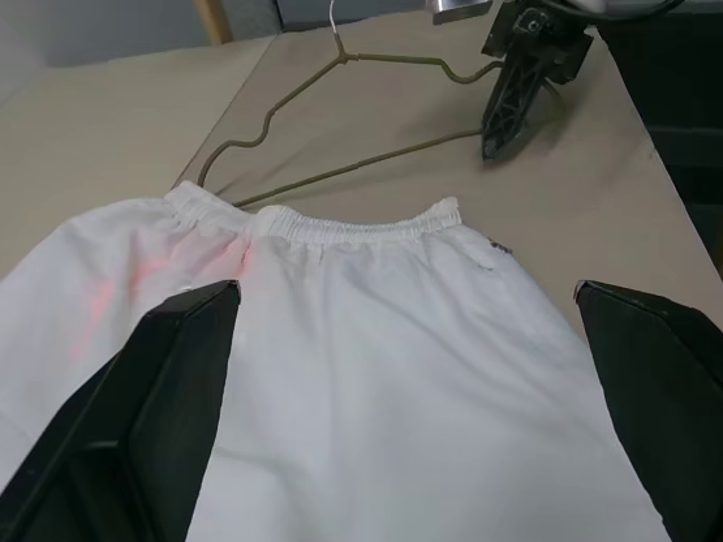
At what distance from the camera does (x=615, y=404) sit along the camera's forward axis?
0.296 feet

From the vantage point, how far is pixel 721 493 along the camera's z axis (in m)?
0.065

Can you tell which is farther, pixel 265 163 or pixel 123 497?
pixel 265 163

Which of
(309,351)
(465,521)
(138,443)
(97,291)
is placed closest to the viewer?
(138,443)

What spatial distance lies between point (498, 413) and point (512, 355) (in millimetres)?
32

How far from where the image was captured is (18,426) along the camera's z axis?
0.940ft

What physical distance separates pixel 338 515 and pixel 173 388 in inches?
6.47

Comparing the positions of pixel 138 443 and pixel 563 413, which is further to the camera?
pixel 563 413

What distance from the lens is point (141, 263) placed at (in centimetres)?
36.8

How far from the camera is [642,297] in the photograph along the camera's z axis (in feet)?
0.287

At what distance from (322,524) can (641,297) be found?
0.558 feet

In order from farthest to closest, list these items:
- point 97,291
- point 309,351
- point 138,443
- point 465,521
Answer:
1. point 97,291
2. point 309,351
3. point 465,521
4. point 138,443

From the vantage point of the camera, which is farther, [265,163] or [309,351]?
[265,163]

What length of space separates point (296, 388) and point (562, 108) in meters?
0.323

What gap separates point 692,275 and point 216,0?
72.1 centimetres

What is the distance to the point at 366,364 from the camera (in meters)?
0.258

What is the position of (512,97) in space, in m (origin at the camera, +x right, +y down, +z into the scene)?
(0.105, -0.122, 0.357)

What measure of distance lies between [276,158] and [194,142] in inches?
4.45

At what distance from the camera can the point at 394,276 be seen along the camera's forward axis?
299 mm

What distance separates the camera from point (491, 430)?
22.2 cm

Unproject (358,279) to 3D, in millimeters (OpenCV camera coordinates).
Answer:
(-2, 5, 301)

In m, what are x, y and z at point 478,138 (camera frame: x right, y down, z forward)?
(0.095, -0.108, 0.416)

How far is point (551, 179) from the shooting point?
36.0cm
